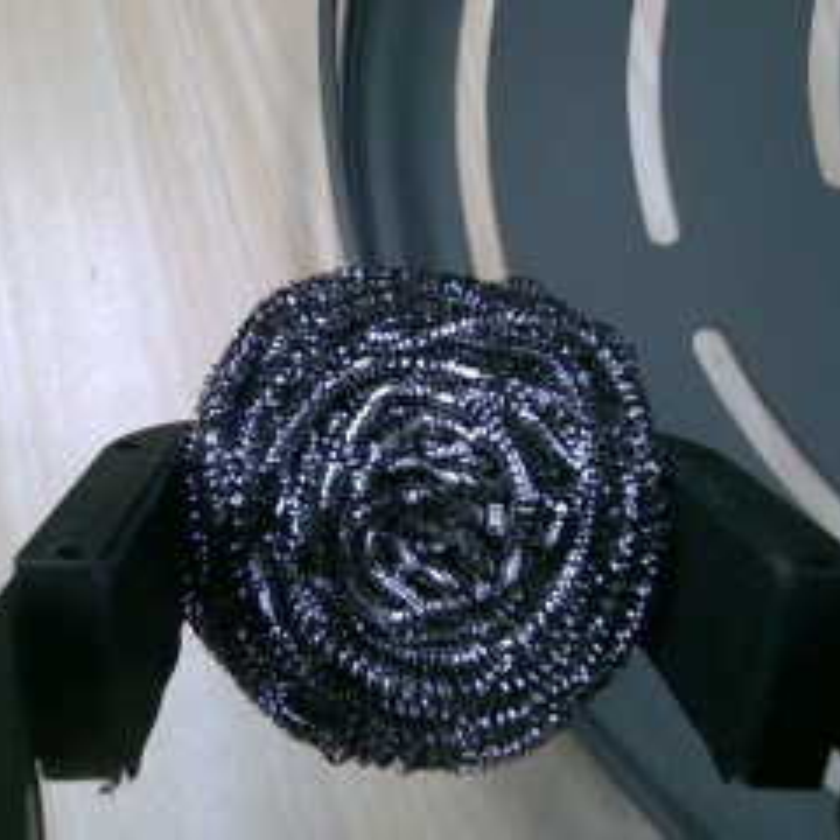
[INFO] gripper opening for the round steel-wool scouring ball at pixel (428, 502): 4.4 cm
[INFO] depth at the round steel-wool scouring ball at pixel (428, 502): 6.5 cm
